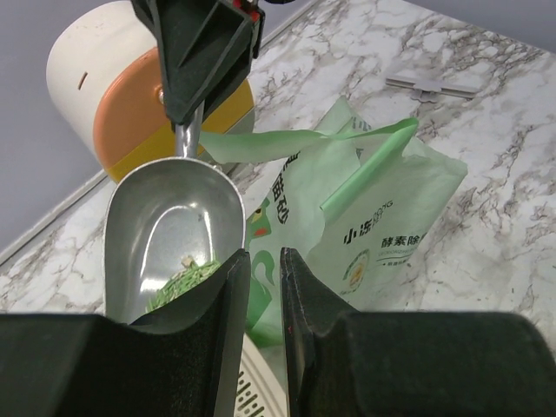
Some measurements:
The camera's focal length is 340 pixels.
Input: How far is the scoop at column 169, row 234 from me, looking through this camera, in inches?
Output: The camera is 8.9 in from the scoop at column 169, row 234.
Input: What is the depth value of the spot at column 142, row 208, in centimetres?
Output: Maybe 21.9 cm.
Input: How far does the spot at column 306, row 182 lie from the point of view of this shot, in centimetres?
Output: 30.9 cm.
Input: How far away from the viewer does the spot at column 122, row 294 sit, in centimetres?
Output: Looks like 20.5 cm.
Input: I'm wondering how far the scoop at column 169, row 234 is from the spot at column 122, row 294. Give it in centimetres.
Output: I'd say 4.7 cm.
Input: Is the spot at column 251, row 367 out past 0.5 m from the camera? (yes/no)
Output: No
